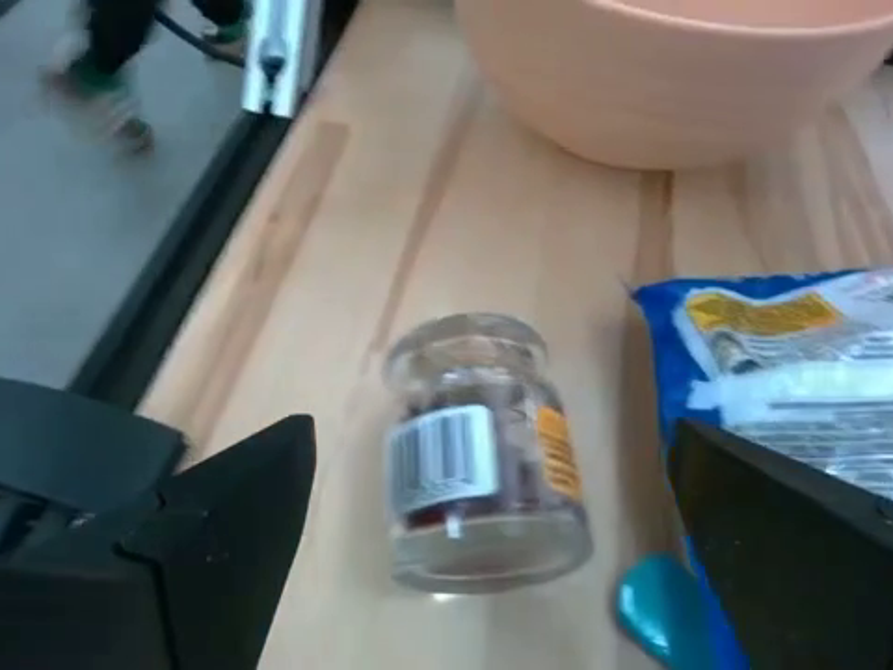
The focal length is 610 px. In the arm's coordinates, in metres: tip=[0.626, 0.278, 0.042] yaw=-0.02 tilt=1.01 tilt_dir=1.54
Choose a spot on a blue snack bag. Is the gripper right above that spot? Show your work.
Blue snack bag: pixel (884, 373)
Going straight down, the gripper lands at: (495, 445)
Error right in the image: about 0.082 m
Error up in the image: about 0.019 m
Image right, in the arm's axes = (cos(yaw), sin(yaw)) = (cos(-0.02), sin(-0.02)) = (1.000, -0.020)
Image up, in the arm's axes = (-sin(yaw), cos(yaw)) = (0.020, 1.000)
Move = error right * image right + error up * image up = 0.082 * (1.000, -0.020) + 0.019 * (0.020, 1.000) = (0.082, 0.017) m
New position = tip + move = (0.626, 0.278) + (0.082, 0.017) = (0.708, 0.295) m
Length of the move = sqrt(0.082^2 + 0.017^2) = 0.084 m
Lined up (within 0.02 m)? 0.084 >= 0.02, so no
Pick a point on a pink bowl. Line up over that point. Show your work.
Pink bowl: pixel (681, 75)
Going straight down, the gripper lands at: (495, 445)
Error right in the image: about 0.051 m
Error up in the image: about 0.096 m
Image right, in the arm's axes = (cos(yaw), sin(yaw)) = (cos(-0.02), sin(-0.02)) = (1.000, -0.020)
Image up, in the arm's axes = (-sin(yaw), cos(yaw)) = (0.020, 1.000)
Move = error right * image right + error up * image up = 0.051 * (1.000, -0.020) + 0.096 * (0.020, 1.000) = (0.053, 0.095) m
New position = tip + move = (0.626, 0.278) + (0.053, 0.095) = (0.679, 0.373) m
Length of the move = sqrt(0.053^2 + 0.095^2) = 0.109 m
Lined up before moving (within 0.02 m)? 0.109 >= 0.02, so no
